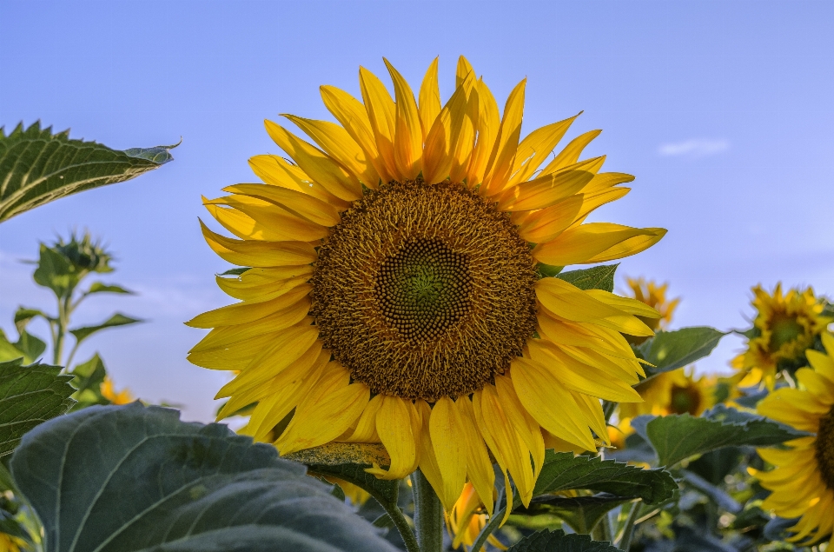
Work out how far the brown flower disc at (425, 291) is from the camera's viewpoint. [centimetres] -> 66.9 centimetres
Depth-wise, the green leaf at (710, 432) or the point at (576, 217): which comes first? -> the point at (576, 217)
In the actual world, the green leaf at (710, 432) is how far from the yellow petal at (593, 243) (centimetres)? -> 22.3 centimetres
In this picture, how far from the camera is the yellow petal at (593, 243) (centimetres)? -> 62.2 centimetres
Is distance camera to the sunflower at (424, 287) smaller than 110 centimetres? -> yes
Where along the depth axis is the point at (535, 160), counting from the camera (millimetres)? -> 636 millimetres
